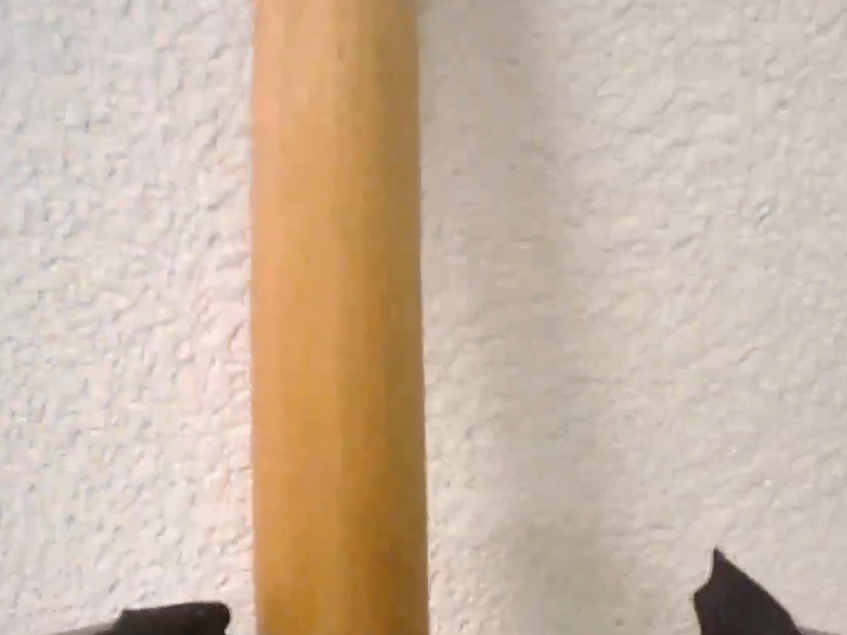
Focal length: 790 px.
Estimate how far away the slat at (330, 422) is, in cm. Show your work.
Physical size ≈ 2.8 cm
Edge pixels: (251, 424), (423, 421)
Size in pixels = sqrt((423 - 251)^2 + (424 - 421)^2) = 172 px
Distance from the camera = focal length * physical size / size in pixels = 790 * 2.8 / 172 = 12.9 cm
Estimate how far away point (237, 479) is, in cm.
19.3
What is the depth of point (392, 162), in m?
0.129
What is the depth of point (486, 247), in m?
0.182
